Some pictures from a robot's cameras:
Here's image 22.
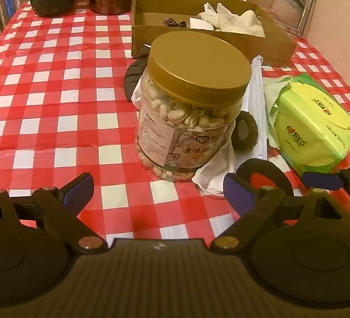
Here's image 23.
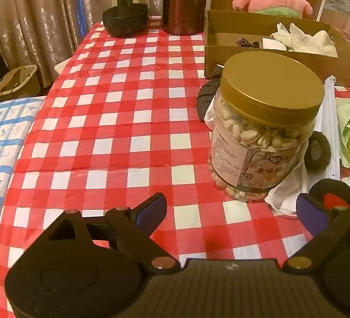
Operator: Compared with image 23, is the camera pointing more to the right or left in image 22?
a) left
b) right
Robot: b
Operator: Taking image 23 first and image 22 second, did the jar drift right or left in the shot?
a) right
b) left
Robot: b
